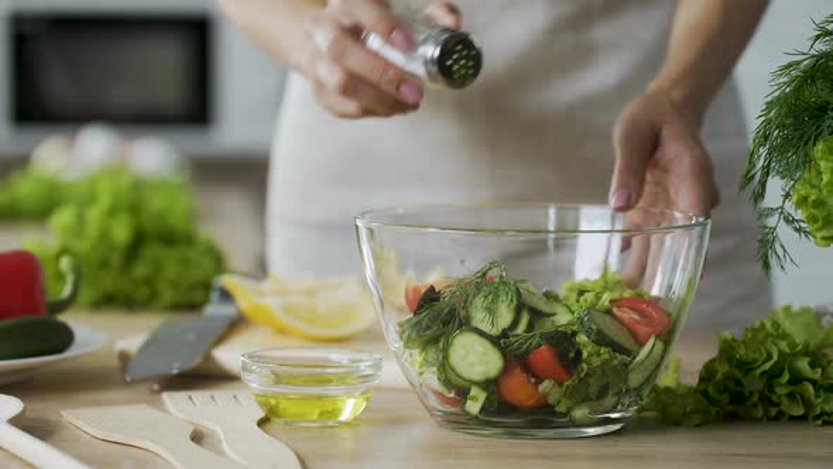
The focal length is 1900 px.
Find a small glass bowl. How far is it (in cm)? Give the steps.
Location: (311, 383)
Edge pixels: (243, 380), (377, 382)
Apparent size = √((377 - 243)² + (382 - 380)²) = 134 px
Actual size ≈ 8.8 cm
Distance from the camera = focal length · actual size / apparent size = 1900 · 8.8 / 134 = 124.8 cm
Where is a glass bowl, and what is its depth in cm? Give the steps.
Location: (531, 308)
Edge pixels: (376, 305), (686, 311)
Apparent size = √((686 - 376)² + (311 - 305)²) = 310 px
Actual size ≈ 19.7 cm
Distance from the camera = focal length · actual size / apparent size = 1900 · 19.7 / 310 = 120.7 cm
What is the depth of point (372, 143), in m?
1.910
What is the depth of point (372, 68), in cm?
136.9
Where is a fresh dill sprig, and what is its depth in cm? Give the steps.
Location: (445, 308)
Edge pixels: (404, 342), (500, 263)
Apparent size = √((500 - 404)² + (342 - 263)²) = 124 px
Actual size ≈ 7.8 cm
Distance from the camera = focal length · actual size / apparent size = 1900 · 7.8 / 124 = 119.5 cm
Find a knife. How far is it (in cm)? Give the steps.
Location: (184, 339)
Edge pixels: (127, 382), (233, 301)
Apparent size = √((233 - 127)² + (382 - 301)²) = 133 px
Actual size ≈ 10.5 cm
Distance from the camera = focal length · actual size / apparent size = 1900 · 10.5 / 133 = 150.0 cm
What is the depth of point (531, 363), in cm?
117.0
